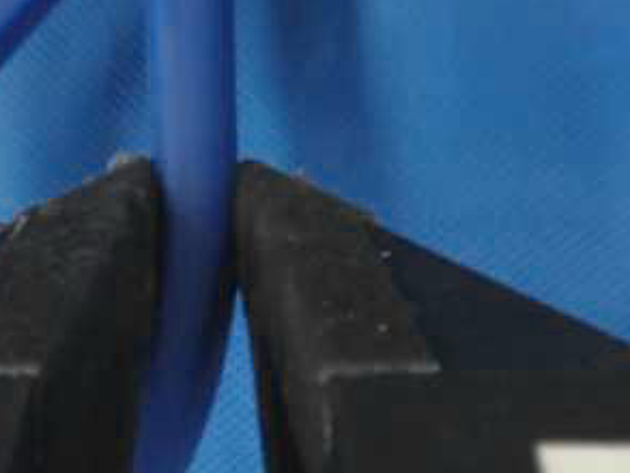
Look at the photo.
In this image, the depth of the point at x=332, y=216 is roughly 12.9 centimetres.
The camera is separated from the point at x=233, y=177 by 14.3 centimetres.
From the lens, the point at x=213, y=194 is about 14.0 centimetres away.
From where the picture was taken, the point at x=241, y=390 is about 19.2 centimetres away.
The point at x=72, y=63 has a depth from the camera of 19.2 centimetres.
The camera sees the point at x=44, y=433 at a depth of 9.3 centimetres.
